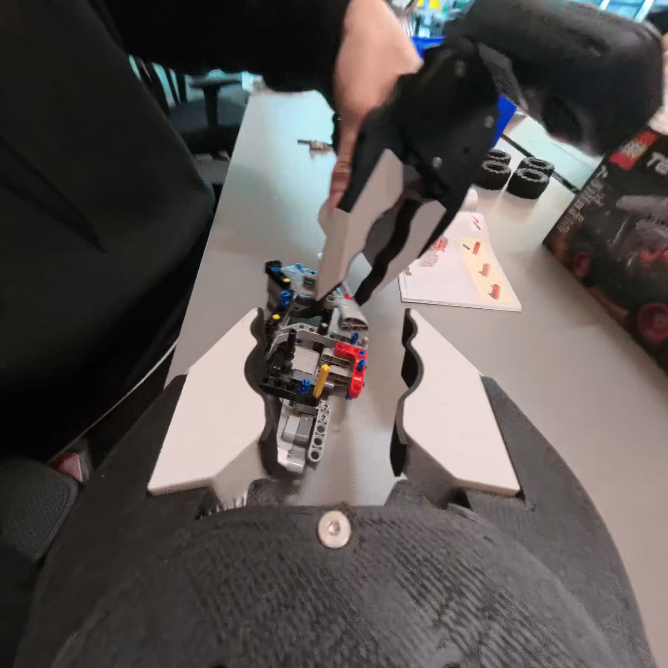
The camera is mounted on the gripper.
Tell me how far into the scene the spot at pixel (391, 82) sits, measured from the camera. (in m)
0.171 m

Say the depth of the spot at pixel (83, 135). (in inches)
8.8 in

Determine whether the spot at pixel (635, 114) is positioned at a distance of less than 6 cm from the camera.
No

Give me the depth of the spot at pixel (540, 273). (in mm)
335 mm

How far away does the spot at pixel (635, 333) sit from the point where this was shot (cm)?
27.6 cm

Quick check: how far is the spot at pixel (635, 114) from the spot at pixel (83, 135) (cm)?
34.2 cm

